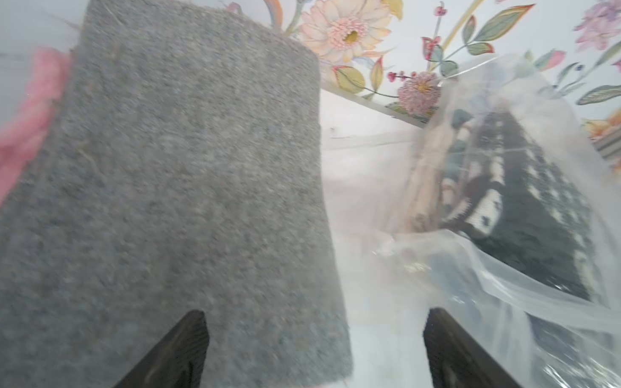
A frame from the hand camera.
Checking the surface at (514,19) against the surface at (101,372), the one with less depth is the surface at (101,372).
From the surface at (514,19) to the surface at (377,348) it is 48.7 cm.
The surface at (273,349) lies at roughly 17.8 cm from the camera.
